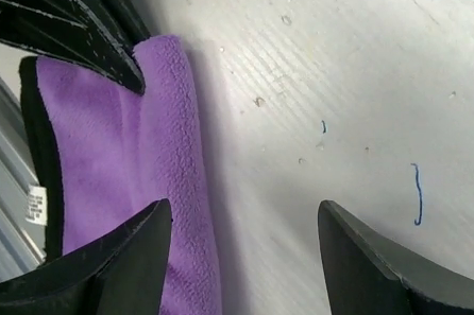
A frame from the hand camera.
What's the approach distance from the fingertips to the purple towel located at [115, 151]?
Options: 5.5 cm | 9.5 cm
5.5 cm
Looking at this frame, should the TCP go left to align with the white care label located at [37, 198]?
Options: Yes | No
Yes
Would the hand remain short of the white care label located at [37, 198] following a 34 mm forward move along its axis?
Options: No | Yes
Yes
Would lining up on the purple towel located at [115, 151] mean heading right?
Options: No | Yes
No
